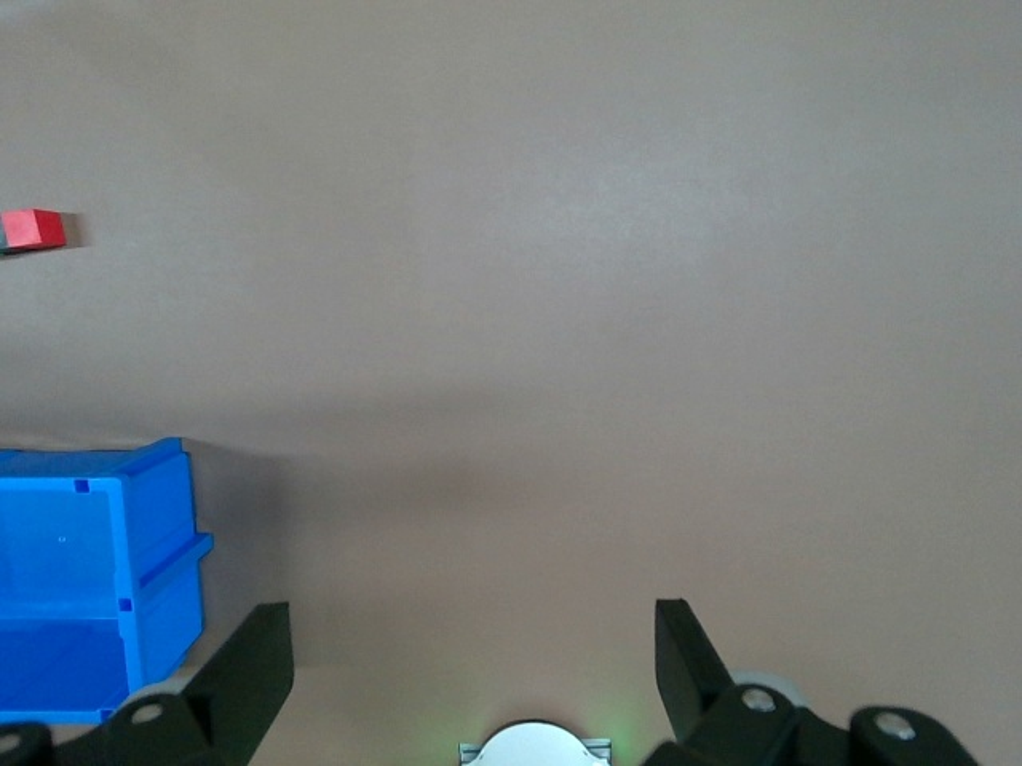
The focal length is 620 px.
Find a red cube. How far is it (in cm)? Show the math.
Location: (29, 230)
Edge pixels: (29, 210), (33, 250)
Span in the image = √((33 − 29)² + (250 − 210)²) = 40 px
Real span ≈ 3.9 cm
Distance = focal length × real span / span in the image = 620 × 3.9 / 40 = 60.5 cm
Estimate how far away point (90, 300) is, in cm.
68.1
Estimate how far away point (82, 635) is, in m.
0.70
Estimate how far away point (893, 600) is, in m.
0.71
